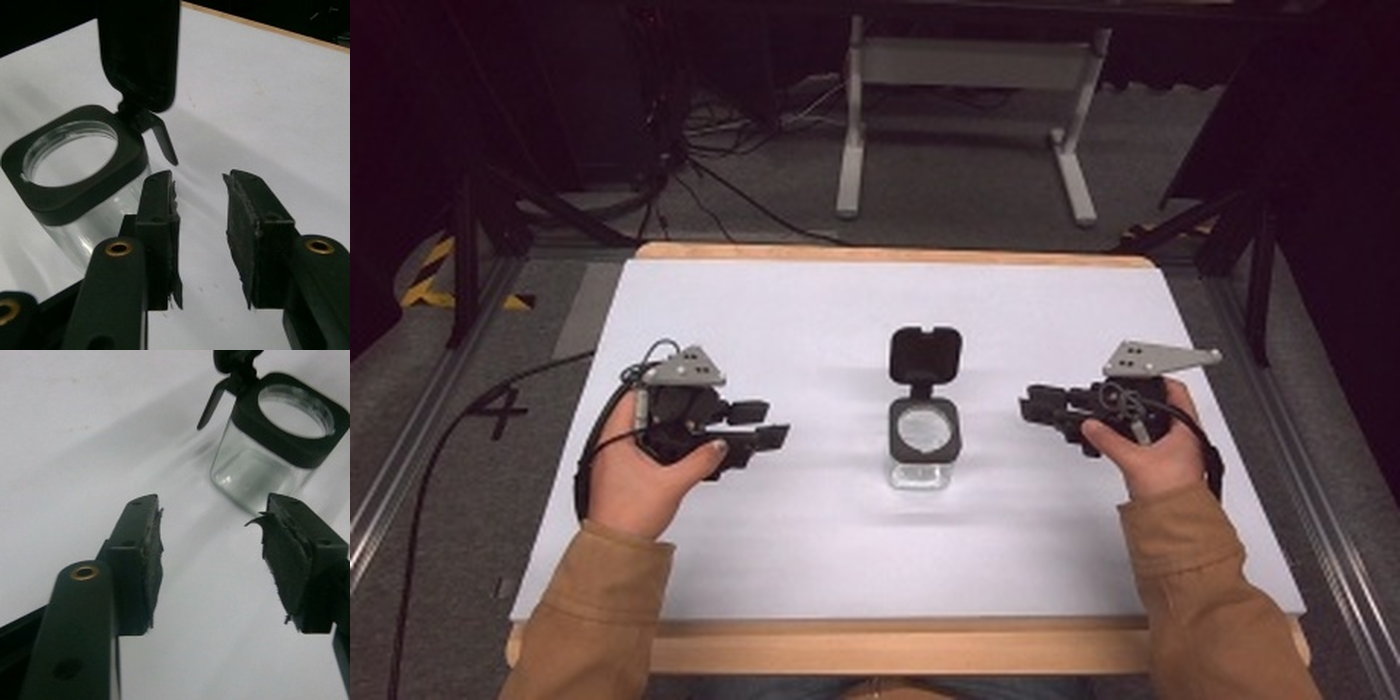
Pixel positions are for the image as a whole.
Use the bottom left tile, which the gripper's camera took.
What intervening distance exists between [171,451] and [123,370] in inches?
4.92

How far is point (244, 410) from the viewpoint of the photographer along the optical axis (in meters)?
0.209

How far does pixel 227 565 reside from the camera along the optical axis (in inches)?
9.36

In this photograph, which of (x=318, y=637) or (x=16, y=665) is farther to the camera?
(x=318, y=637)

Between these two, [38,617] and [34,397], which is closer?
[38,617]

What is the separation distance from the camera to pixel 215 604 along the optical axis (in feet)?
0.718

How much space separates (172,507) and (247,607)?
96 millimetres

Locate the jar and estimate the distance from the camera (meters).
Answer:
(279,437), 0.200 meters

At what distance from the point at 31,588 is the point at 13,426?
0.151 metres

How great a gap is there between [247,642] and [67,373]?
1.002ft

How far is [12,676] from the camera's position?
6.5 centimetres

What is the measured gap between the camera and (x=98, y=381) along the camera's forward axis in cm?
32.9

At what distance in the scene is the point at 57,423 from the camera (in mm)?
287

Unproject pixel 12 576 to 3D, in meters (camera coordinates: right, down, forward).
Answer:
(-0.104, 0.033, 0.208)

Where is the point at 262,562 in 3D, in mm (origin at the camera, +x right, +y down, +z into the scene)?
(68, 29, 243)

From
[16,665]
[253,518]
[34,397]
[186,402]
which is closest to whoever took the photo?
[16,665]

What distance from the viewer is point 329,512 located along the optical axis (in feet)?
0.926

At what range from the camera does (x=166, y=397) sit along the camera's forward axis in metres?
0.334
